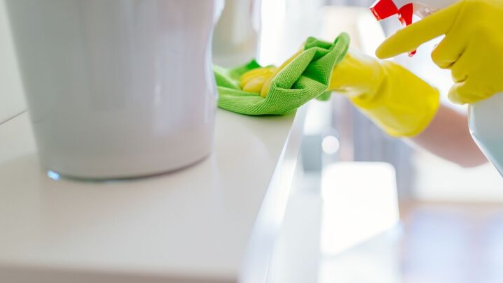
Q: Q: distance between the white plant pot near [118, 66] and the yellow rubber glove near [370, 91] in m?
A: 0.461
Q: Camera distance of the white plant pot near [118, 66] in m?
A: 0.591
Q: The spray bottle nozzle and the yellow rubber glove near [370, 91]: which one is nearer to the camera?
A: spray bottle nozzle
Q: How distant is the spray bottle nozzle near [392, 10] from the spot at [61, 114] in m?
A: 0.300
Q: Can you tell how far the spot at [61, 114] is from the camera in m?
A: 0.604
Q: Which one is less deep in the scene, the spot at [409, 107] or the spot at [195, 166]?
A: spot at [195, 166]
